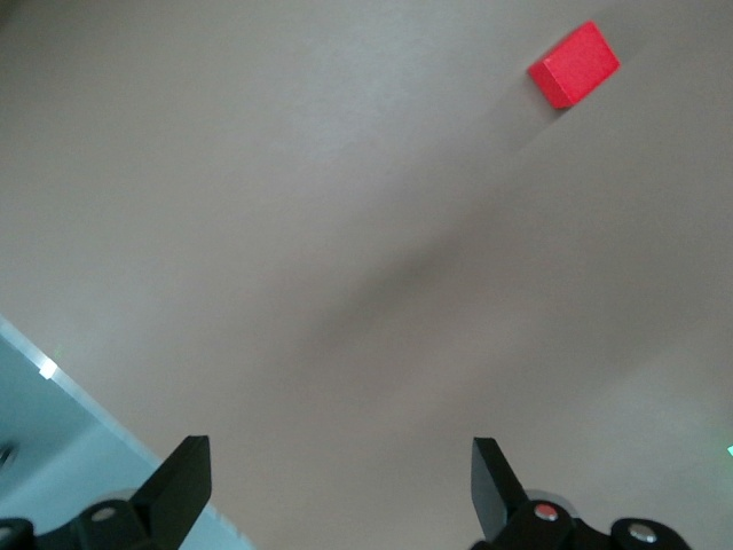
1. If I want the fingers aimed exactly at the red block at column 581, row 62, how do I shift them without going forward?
19 centimetres to the right and 23 centimetres up.
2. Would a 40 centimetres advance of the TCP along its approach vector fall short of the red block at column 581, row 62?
No.
